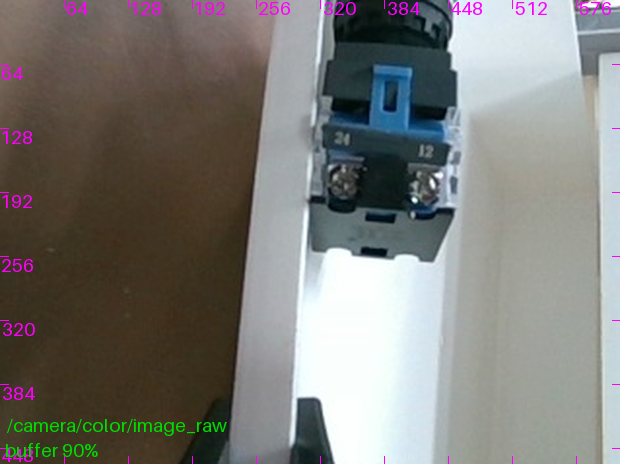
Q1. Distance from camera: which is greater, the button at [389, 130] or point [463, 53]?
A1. point [463, 53]

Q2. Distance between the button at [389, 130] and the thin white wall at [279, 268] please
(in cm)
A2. 3.8

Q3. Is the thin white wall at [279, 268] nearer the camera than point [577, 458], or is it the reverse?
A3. thin white wall at [279, 268]

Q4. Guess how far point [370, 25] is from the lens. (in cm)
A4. 18.6

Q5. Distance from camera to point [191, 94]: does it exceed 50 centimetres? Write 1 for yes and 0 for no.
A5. 0

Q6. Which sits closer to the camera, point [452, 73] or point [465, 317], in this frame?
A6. point [452, 73]

